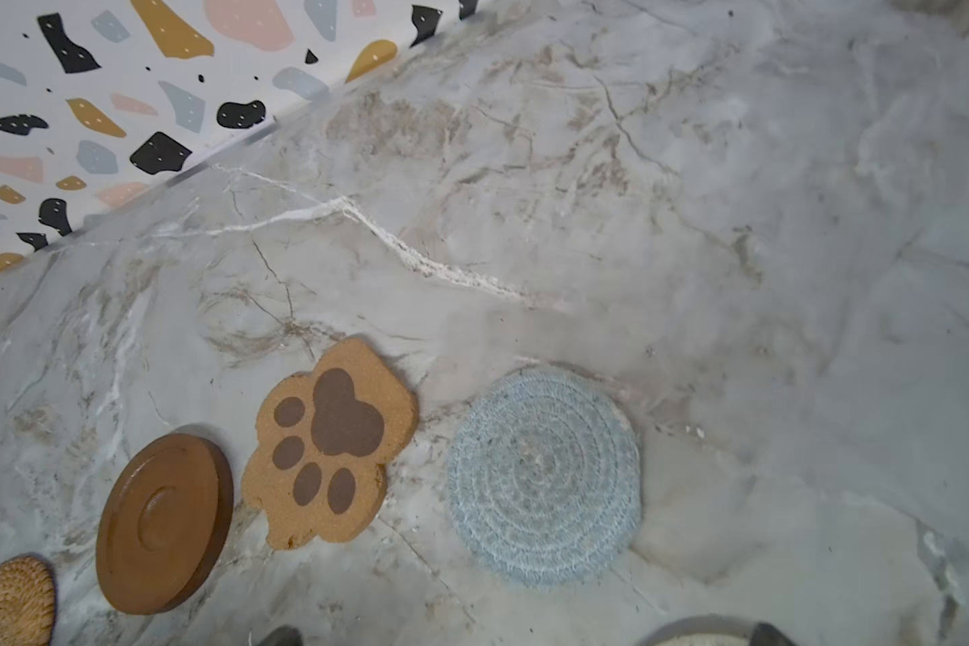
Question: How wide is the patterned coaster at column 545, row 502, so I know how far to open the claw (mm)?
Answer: About 102 mm across.

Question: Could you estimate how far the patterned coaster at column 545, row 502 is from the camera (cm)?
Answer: 23.2 cm or so.

